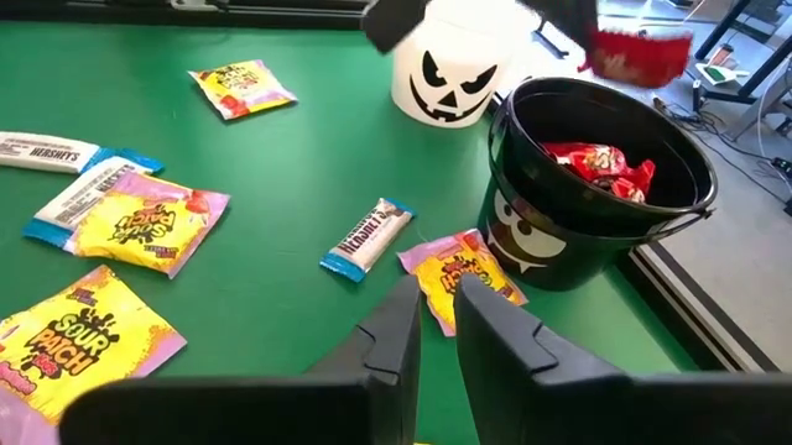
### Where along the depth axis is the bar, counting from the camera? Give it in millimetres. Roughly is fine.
315

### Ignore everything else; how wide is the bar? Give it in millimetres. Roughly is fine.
30

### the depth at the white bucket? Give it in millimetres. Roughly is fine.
388

